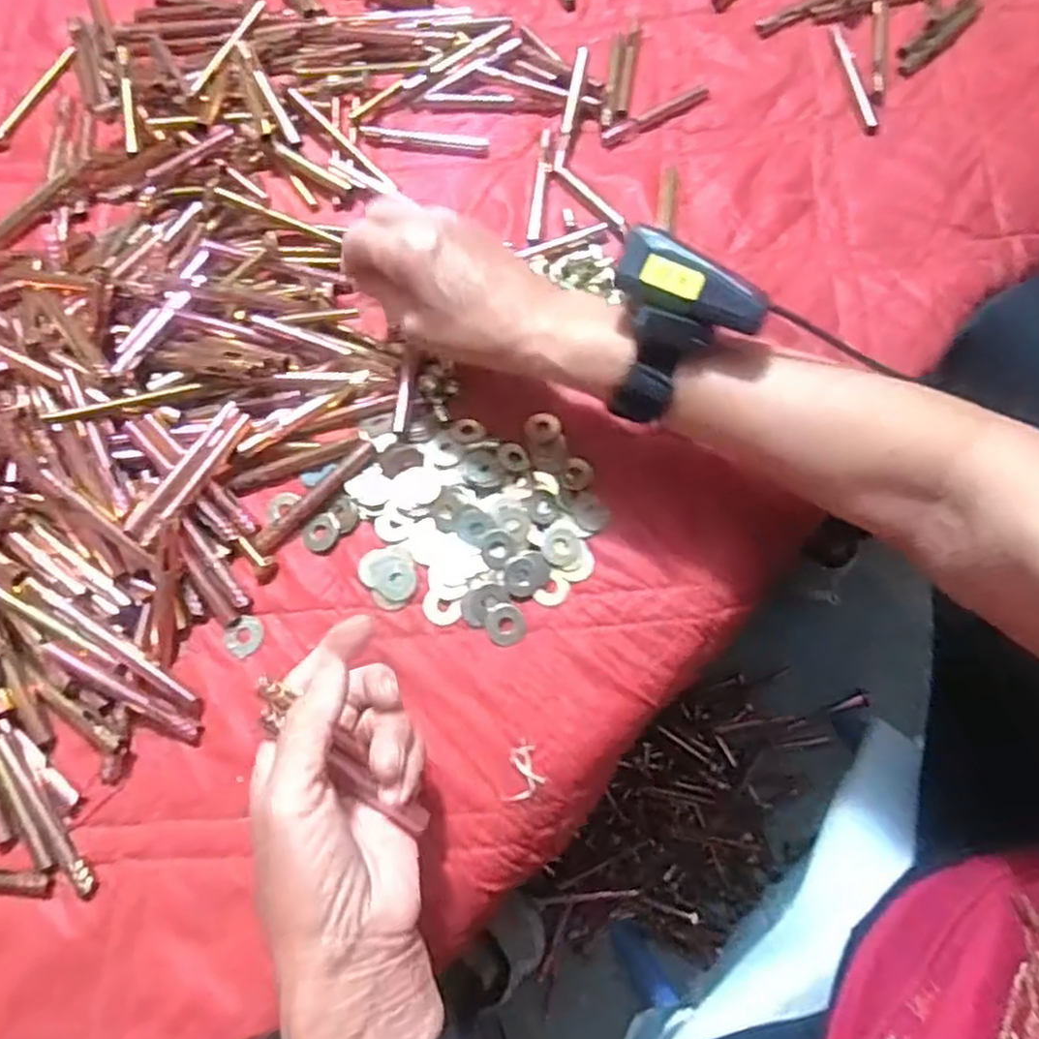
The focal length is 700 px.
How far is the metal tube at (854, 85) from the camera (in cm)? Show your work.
Edge pixels: (833, 25), (873, 133)
True size ≈ 8.2 cm
Apparent size = √((873 - 833)² + (133 - 25)²) = 115 px
Distance = focal length × true size / apparent size = 700 × 8.2 / 115 = 49.9 cm
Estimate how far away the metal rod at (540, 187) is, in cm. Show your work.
Edge pixels: (547, 128), (531, 245)
True size ≈ 8.1 cm
Apparent size = √((547 - 531)² + (245 - 128)²) = 118 px
Distance = focal length × true size / apparent size = 700 × 8.1 / 118 = 48.1 cm
